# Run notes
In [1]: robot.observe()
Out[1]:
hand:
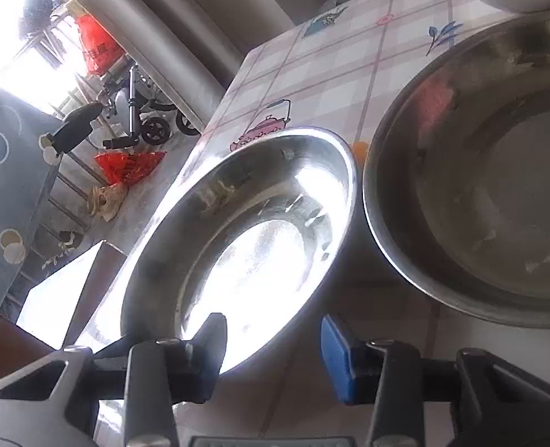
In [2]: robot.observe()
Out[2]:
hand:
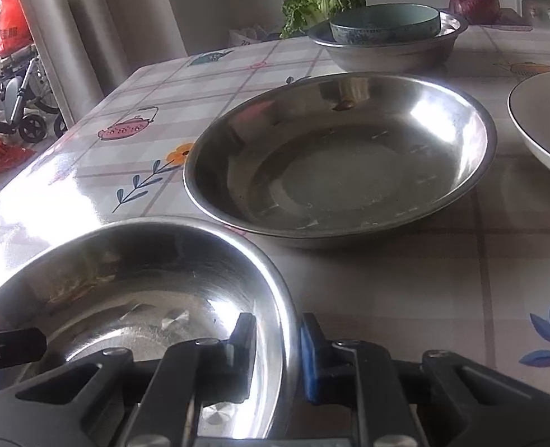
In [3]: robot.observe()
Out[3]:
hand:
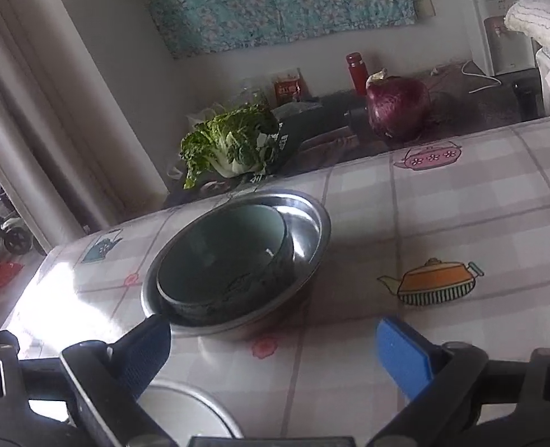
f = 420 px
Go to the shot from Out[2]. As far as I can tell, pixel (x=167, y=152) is 0.36 m from the camera.
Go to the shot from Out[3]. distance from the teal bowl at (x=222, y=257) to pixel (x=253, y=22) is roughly 1.76 m
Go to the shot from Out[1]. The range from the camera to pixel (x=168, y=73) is 1.55 m.
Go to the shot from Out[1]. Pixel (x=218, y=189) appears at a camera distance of 0.31 m.
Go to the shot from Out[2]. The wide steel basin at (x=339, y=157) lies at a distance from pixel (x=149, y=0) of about 1.67 m.
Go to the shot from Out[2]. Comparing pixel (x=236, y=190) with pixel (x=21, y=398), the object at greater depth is pixel (x=236, y=190).
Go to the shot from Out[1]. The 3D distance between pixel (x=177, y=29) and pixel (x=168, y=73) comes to 0.18 m.
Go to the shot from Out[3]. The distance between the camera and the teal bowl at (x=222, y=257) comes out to 0.35 m.
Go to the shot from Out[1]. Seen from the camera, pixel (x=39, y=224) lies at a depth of 2.12 m.
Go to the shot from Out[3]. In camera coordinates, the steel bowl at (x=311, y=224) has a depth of 0.32 m.
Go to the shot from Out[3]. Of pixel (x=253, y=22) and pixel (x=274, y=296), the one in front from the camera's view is pixel (x=274, y=296).
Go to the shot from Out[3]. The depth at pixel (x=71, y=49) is 1.45 m.
